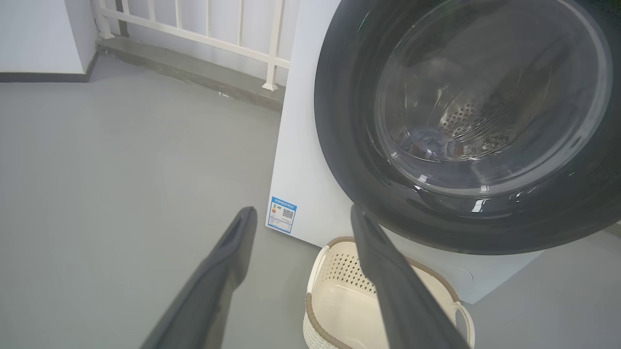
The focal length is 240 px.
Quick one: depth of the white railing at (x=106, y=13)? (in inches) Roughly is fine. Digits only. 49
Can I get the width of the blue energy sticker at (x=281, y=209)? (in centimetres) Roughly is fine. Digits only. 7
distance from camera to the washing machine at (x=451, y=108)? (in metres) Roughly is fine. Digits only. 0.40
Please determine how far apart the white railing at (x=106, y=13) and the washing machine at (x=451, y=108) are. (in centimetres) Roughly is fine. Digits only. 183
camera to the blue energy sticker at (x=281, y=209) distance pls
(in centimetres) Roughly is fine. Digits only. 61
